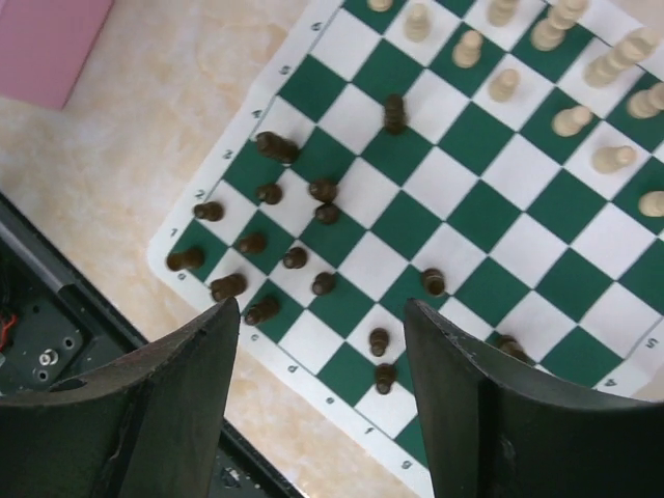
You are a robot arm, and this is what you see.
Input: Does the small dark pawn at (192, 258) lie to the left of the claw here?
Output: yes
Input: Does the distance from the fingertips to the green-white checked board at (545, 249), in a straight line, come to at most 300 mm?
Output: yes
